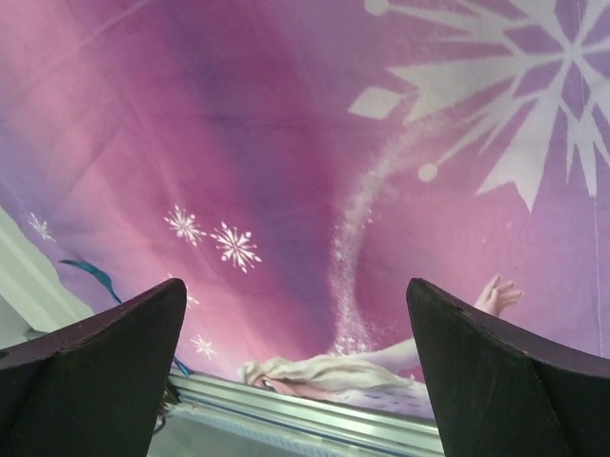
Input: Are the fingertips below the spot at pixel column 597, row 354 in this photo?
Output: No.
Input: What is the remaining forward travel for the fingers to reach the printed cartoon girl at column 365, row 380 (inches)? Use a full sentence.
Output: The gripper's remaining advance to be level with the printed cartoon girl at column 365, row 380 is 1.1 in.
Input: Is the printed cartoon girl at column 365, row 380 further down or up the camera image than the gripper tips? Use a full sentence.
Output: In the camera image, the printed cartoon girl at column 365, row 380 appears further down.
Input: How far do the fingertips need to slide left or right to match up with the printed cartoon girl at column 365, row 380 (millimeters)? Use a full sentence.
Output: The horizontal offset in the image from the tool tip to the printed cartoon girl at column 365, row 380 is 57 mm to the right.
